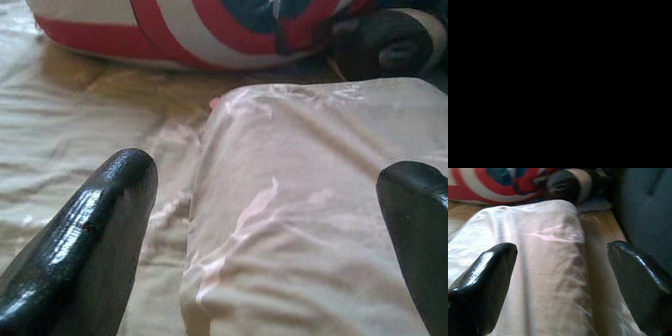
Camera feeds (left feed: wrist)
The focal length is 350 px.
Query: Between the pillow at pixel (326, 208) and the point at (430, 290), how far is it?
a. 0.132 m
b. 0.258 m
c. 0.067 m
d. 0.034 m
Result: b
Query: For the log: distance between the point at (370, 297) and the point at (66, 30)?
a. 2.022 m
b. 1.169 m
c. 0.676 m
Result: c
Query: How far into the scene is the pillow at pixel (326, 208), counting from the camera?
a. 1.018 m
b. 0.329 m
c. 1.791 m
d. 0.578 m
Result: b
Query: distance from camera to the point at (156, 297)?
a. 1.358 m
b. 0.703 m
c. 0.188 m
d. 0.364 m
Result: d
